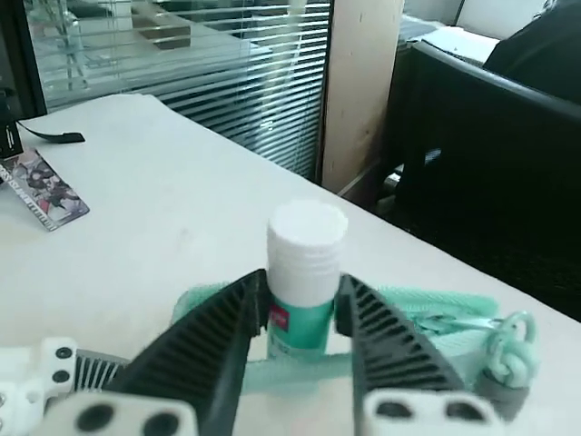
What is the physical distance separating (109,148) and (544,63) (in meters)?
0.65

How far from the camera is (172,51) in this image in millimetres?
802

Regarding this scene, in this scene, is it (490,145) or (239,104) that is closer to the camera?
(490,145)

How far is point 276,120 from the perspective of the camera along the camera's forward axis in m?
1.09

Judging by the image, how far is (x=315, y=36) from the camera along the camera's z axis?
106.1cm

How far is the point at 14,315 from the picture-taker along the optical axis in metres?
0.34

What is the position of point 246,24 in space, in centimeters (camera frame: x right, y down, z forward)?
(-11.5, -42.5, 90.4)

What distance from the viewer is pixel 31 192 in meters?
0.44

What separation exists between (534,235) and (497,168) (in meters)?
0.11

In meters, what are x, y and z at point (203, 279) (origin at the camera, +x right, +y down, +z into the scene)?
(-0.093, 0.060, 0.399)

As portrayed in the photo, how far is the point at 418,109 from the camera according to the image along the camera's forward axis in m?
0.62

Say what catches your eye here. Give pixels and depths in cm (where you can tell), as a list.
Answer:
- pouch (427,304)
- green ring (504,357)
- glue stick (306,250): 11.7 cm
- small printed card (41,186): 44.6 cm
- black strap (57,136): 55.7 cm

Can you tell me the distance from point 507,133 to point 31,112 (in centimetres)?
68.2

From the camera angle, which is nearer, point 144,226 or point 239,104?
point 144,226

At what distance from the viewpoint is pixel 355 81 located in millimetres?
1123

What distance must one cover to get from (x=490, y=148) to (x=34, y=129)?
0.63m

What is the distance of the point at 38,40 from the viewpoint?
624 mm
